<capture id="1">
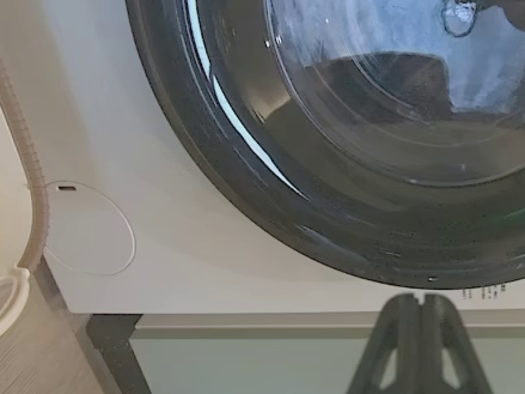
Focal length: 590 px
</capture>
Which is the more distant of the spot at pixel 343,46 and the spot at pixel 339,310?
spot at pixel 339,310
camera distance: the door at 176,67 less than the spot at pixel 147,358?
Yes.
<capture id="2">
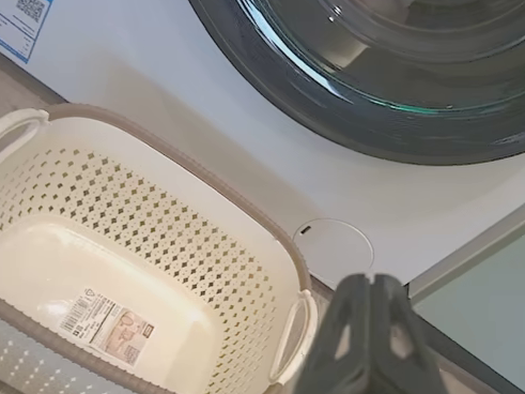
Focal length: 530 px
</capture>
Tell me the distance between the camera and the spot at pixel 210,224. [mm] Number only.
594
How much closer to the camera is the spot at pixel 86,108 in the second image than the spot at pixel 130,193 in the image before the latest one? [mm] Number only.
111
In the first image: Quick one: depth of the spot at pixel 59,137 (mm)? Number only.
642
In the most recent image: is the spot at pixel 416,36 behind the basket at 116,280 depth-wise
No.
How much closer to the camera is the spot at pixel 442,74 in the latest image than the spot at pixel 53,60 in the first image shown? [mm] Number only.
116
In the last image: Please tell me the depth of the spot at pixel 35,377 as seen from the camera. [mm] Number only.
447
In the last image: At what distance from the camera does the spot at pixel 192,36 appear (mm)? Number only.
588
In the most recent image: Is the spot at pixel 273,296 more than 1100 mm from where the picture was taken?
No.
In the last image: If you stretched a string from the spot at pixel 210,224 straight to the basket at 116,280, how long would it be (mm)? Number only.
118
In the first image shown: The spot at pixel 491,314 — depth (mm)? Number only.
595
